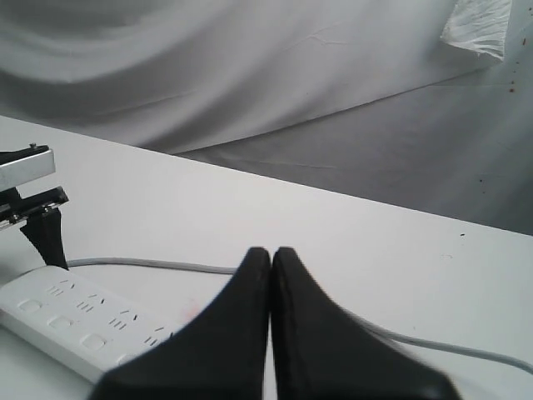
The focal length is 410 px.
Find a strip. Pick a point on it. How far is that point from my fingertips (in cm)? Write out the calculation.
Where the fingertips would meet: pixel (270, 297), depth ~ 12.0 cm
Strip: pixel (75, 321), depth ~ 36.3 cm
Forward = object depth - fingertip depth = 36.3 - 12.0 = 24.3 cm
Right of the fingertips ~ -16.8 cm
Down from the fingertips ~ 8.8 cm
Straight-line distance = sqrt(forward**2 + right**2 + down**2) = sqrt(24.3**2 + (-16.8)**2 + 8.8**2) = 30.8 cm
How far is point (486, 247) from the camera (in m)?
0.585
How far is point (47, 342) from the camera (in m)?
0.348
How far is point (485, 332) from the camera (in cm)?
42.6
